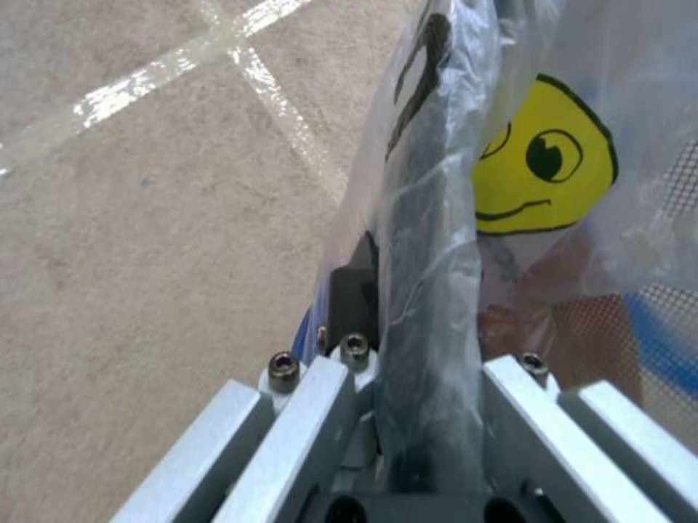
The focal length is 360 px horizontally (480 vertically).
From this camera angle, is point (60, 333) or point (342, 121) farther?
point (342, 121)

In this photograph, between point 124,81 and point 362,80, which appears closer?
point 124,81

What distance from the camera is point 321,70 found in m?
0.662

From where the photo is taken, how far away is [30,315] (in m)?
0.426

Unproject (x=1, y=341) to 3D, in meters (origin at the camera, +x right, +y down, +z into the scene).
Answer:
(-0.407, 0.070, 0.412)

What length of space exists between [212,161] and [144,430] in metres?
0.298

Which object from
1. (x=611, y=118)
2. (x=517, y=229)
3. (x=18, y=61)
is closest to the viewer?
(x=611, y=118)

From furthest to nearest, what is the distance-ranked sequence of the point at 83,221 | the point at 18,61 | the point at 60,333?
the point at 18,61
the point at 83,221
the point at 60,333

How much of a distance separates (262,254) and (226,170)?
122 mm

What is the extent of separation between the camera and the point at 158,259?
0.479 metres

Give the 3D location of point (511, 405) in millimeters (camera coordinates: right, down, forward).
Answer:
(35, 23, 76)

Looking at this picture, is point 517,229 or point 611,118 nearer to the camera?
point 611,118

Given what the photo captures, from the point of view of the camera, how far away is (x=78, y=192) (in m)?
0.487

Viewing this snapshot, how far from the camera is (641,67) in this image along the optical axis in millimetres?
129

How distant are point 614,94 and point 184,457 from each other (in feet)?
0.547

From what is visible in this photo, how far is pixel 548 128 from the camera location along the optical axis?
0.136 m

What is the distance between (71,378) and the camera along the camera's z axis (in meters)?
0.415

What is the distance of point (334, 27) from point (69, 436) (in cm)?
65.7

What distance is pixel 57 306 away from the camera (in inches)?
17.14

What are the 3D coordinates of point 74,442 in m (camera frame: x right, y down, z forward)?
(-0.312, 0.155, 0.398)

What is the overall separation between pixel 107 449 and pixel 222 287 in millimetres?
190

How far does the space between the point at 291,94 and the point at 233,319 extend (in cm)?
32.4

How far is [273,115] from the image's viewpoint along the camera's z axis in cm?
60.1
